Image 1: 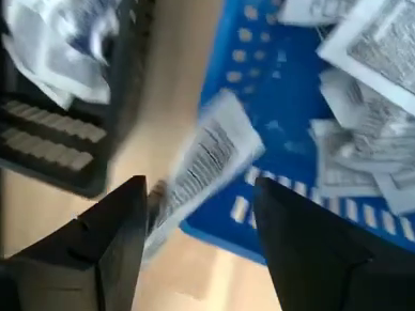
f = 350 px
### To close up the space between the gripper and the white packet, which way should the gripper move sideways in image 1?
right

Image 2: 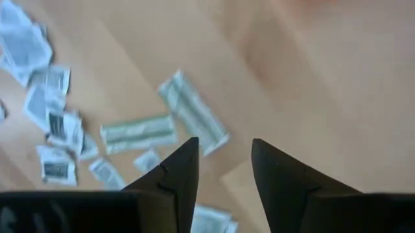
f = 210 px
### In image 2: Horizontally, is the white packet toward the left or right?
left

